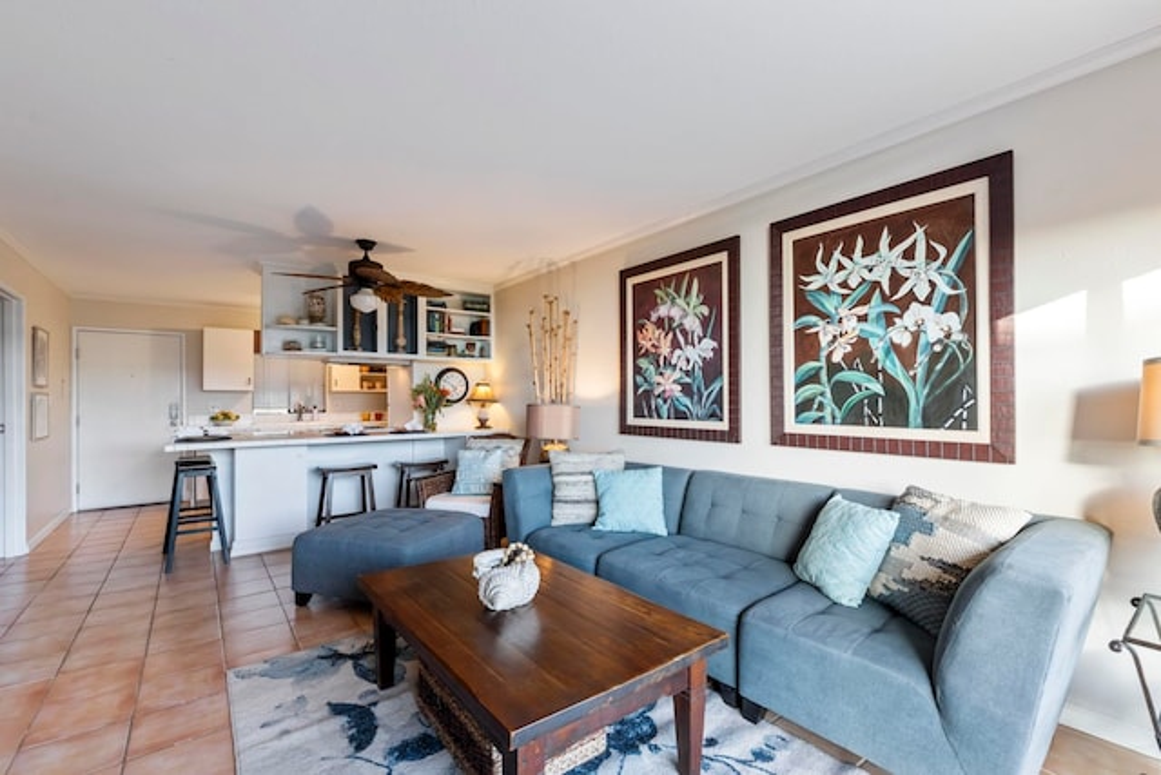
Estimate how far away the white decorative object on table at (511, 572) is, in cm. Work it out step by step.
Edges: (510, 543), (510, 610)
Actual size ≈ 24.1 cm
Size in the image = 610 - 543 = 67 px
Focal length ≈ 530 px
Depth = focal length * actual size / size in the image = 530 * 24.1 / 67 = 190.6 cm
